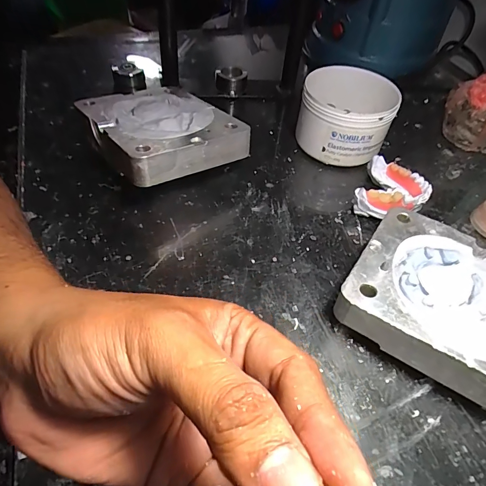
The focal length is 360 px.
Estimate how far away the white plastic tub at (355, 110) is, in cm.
36.2
